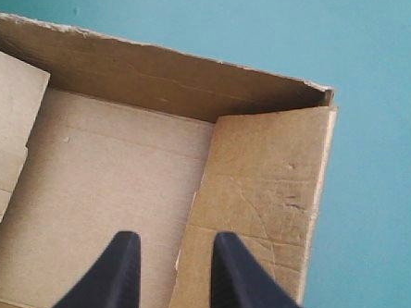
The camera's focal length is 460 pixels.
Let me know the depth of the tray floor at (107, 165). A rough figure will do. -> 378 mm from the camera.
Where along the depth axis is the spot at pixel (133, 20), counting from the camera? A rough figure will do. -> It's about 404 mm away.
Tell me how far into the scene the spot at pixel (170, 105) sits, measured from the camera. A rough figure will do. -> That's 363 mm.
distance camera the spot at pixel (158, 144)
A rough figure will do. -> Close to 382 mm.
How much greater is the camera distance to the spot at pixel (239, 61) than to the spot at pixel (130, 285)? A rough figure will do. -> The gap is 295 mm.
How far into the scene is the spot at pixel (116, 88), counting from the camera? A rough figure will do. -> Roughly 352 mm from the viewpoint.
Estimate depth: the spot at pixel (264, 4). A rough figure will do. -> It's about 405 mm away.
